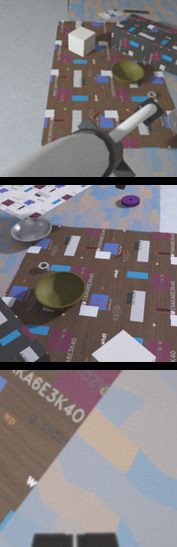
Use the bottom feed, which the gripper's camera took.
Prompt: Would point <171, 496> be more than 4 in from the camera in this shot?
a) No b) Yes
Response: b

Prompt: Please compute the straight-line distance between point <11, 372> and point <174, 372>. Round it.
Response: 4 in

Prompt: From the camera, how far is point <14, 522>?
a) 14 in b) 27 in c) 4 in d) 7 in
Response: d

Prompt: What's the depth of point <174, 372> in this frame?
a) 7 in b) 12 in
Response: a

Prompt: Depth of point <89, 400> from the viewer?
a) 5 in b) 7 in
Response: b

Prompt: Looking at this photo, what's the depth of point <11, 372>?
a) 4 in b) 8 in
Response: b

